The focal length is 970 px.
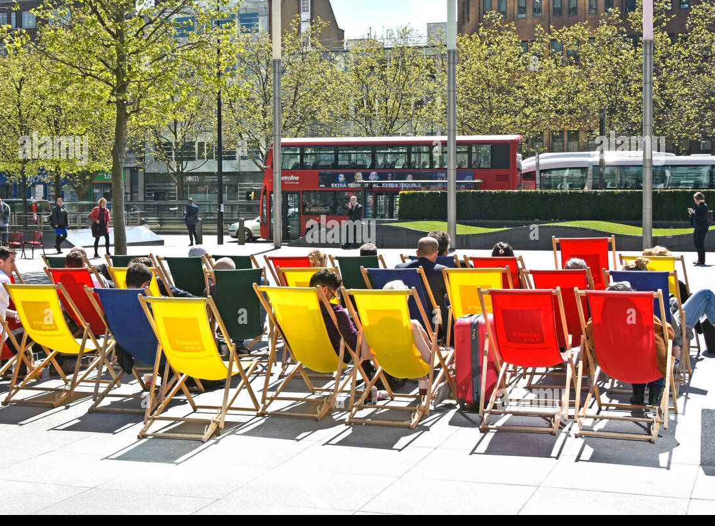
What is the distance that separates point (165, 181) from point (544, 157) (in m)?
38.2

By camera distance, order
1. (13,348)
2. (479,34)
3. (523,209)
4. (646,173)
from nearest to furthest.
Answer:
(13,348) < (646,173) < (523,209) < (479,34)

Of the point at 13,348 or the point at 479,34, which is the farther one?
the point at 479,34

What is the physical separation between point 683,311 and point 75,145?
4495cm

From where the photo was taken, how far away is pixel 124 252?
22.7 meters

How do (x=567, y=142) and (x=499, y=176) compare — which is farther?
(x=567, y=142)

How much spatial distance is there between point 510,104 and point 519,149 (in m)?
17.2

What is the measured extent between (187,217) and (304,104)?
2408cm

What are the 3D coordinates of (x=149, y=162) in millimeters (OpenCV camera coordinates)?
(-15693, -7542, 72863)

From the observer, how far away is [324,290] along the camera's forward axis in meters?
7.62

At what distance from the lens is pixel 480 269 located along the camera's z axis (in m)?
8.79

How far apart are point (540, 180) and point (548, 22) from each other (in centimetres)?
3421

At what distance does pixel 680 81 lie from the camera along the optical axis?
50140 mm

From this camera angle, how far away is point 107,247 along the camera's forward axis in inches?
1114

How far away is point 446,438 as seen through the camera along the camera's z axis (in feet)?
22.5

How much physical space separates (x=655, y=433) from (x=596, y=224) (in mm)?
24841

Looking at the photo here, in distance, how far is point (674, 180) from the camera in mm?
38599

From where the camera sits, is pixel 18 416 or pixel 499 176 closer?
pixel 18 416

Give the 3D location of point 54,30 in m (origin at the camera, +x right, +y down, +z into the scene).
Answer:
(-6.83, -5.23, 21.76)

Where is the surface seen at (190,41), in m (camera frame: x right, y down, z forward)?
(-4.18, -5.56, 24.26)

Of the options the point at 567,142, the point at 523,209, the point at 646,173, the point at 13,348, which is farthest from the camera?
the point at 567,142

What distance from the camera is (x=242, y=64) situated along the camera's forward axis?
60.7 metres

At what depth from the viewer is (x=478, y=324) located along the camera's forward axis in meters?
7.65
